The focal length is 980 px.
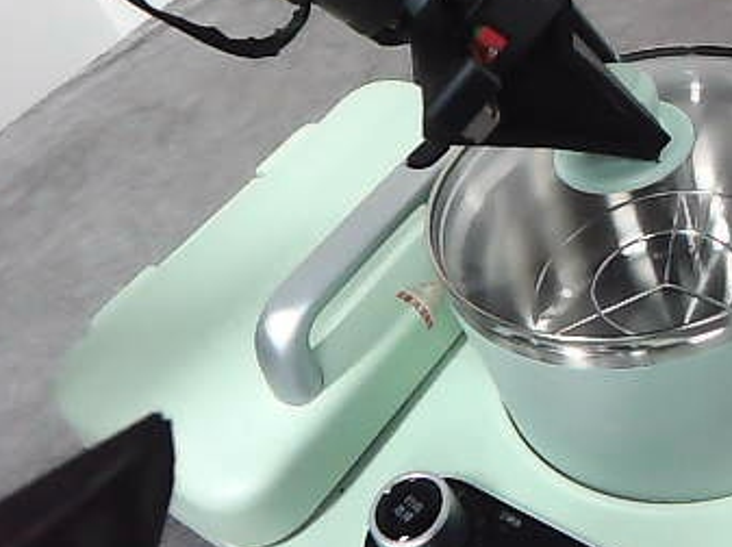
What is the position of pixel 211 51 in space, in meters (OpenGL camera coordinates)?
(-0.139, 0.203, -0.900)

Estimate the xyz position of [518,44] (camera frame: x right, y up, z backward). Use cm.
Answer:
(4.6, 6.9, -28.9)

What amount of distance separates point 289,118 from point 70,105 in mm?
268

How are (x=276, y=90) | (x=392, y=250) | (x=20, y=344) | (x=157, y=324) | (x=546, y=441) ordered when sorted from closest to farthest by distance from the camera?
(x=546, y=441)
(x=392, y=250)
(x=157, y=324)
(x=20, y=344)
(x=276, y=90)

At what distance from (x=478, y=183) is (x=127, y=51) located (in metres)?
0.666

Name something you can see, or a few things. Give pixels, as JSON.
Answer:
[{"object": "wire rack", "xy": [672, 278]}]

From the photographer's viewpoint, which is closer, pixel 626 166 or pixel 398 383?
pixel 626 166

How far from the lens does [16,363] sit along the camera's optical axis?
0.666 meters

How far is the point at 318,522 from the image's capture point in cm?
40.6

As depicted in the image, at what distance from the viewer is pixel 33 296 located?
28.27 inches

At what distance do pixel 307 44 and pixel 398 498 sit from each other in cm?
54.8

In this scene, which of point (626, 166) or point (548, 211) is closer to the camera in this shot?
point (626, 166)

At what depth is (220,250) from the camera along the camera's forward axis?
20.12 inches

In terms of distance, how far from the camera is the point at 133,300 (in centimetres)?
51.0

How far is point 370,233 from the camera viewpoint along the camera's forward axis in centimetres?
41.2

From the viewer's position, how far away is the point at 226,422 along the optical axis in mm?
420

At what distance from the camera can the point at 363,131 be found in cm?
53.8

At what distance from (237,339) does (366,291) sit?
0.069 metres
